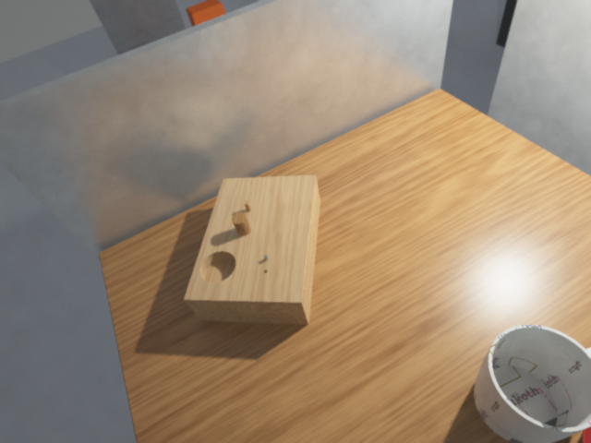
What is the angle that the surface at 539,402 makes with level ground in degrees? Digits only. 0
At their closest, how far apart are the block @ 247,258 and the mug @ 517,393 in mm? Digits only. 198
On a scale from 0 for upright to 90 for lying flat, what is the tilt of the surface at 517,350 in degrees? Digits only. 3
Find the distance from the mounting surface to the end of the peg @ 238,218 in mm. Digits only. 28
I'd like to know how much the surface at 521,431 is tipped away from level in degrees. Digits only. 89
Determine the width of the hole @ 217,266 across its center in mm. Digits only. 50
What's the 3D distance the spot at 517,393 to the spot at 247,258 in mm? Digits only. 344
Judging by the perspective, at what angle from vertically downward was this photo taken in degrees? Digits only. 41
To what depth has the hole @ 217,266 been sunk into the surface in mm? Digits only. 19
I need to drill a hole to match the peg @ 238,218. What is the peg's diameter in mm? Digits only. 21
